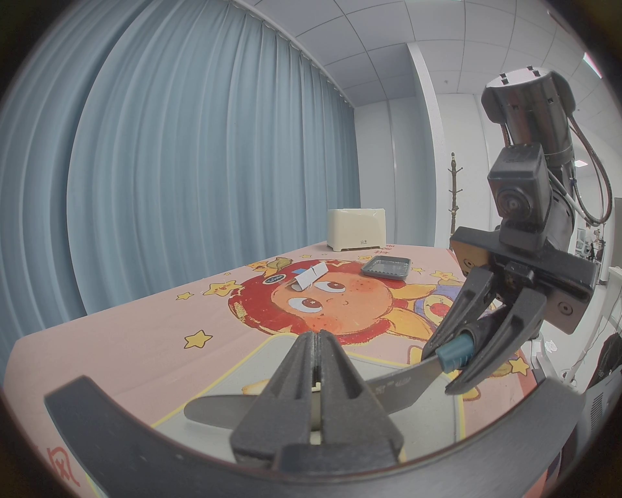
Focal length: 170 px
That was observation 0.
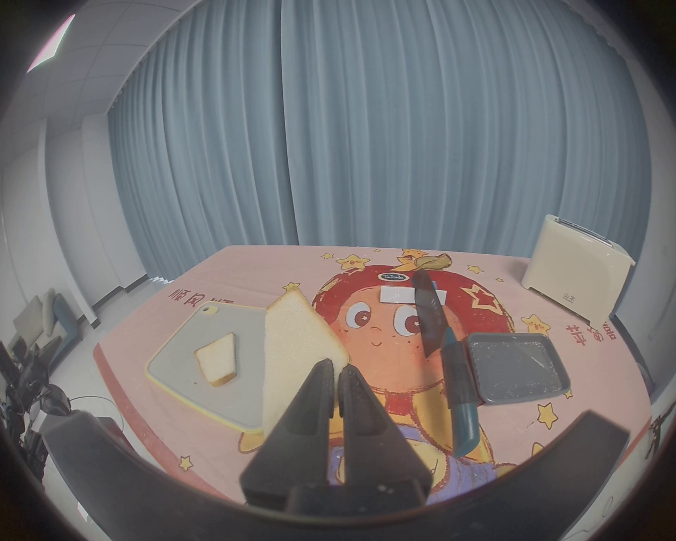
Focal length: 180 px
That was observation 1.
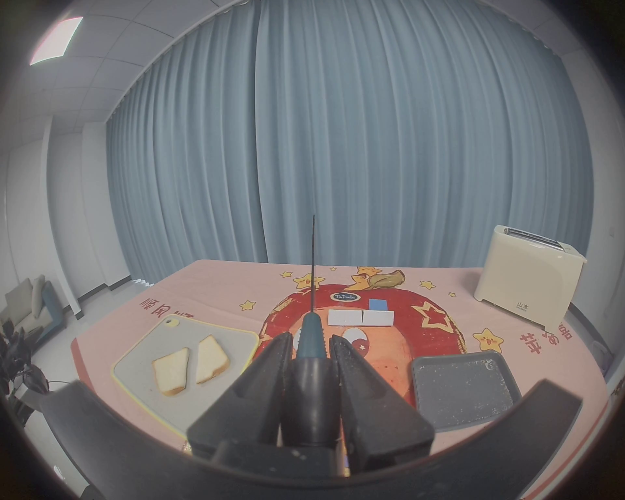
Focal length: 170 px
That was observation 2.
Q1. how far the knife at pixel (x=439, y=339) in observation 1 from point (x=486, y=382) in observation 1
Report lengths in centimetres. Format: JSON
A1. {"result_cm": 8.6}

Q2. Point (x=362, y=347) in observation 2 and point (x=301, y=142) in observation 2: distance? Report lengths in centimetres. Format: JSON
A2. {"result_cm": 99.9}

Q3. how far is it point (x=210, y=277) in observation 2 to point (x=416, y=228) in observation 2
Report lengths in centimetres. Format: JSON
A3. {"result_cm": 103.1}

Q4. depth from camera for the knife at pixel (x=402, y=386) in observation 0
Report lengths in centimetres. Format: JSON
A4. {"result_cm": 6.6}

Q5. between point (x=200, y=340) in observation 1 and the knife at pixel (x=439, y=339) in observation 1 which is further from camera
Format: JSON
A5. {"result": "point (x=200, y=340) in observation 1"}

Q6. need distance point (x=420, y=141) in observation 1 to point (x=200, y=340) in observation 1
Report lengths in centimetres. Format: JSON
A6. {"result_cm": 106.6}

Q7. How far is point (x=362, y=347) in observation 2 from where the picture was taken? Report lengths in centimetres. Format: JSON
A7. {"result_cm": 23.9}

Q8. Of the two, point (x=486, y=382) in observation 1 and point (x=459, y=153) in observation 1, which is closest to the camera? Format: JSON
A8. {"result": "point (x=486, y=382) in observation 1"}

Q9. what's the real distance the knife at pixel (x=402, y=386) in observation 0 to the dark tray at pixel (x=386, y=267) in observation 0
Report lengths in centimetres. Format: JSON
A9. {"result_cm": 37.1}

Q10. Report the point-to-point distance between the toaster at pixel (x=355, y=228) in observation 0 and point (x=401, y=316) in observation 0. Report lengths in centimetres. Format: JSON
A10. {"result_cm": 44.4}

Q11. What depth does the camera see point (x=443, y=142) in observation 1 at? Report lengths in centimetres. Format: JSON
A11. {"result_cm": 68.2}

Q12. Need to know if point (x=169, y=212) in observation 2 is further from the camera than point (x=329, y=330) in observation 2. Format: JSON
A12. {"result": true}

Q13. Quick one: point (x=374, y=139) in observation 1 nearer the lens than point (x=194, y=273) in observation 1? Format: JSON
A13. {"result": false}

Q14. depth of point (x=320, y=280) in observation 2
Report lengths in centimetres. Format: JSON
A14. {"result_cm": 45.1}

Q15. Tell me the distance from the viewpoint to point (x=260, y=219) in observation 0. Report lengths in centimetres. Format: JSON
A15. {"result_cm": 110.8}

